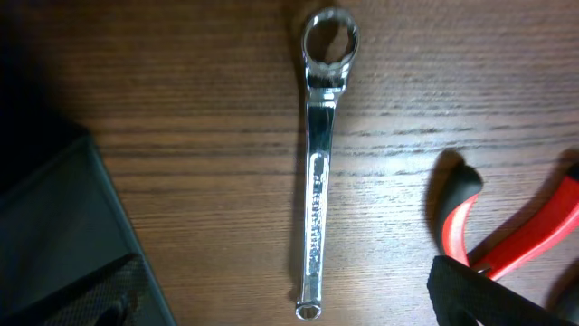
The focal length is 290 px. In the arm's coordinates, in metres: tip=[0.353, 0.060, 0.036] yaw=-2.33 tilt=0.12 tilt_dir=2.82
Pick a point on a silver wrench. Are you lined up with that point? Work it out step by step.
Silver wrench: pixel (327, 76)
Going straight down, the gripper lands at: (282, 189)
Offset right in the picture ≈ 0.014 m
Offset up in the picture ≈ 0.053 m
Picture right, in the arm's axes = (cos(yaw), sin(yaw)) = (cos(-2.33), sin(-2.33)) = (-0.688, -0.725)
Picture up, in the arm's axes = (-sin(yaw), cos(yaw)) = (0.725, -0.688)
Move = offset right * picture right + offset up * picture up = 0.014 * (-0.688, -0.725) + 0.053 * (0.725, -0.688) = (0.029, -0.047) m
Target = tip + move = (0.353, 0.060) + (0.029, -0.047) = (0.382, 0.013) m
Length of the move = sqrt(0.029^2 + (-0.047)^2) = 0.055 m
Lined up (within 0.02 m)? 0.055 >= 0.02, so no
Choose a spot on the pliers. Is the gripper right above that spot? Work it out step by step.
Pliers: pixel (554, 222)
Going straight down, the gripper lands at: (282, 189)
Offset right in the picture ≈ 0.128 m
Offset up in the picture ≈ -0.015 m
Picture right, in the arm's axes = (cos(yaw), sin(yaw)) = (cos(-2.33), sin(-2.33)) = (-0.688, -0.725)
Picture up, in the arm's axes = (-sin(yaw), cos(yaw)) = (0.725, -0.688)
Move = offset right * picture right + offset up * picture up = 0.128 * (-0.688, -0.725) + (-0.015) * (0.725, -0.688) = (-0.099, -0.082) m
Target = tip + move = (0.353, 0.060) + (-0.099, -0.082) = (0.254, -0.022) m
Length of the move = sqrt((-0.099)^2 + (-0.082)^2) = 0.129 m
Lined up (within 0.02 m)? 0.129 >= 0.02, so no
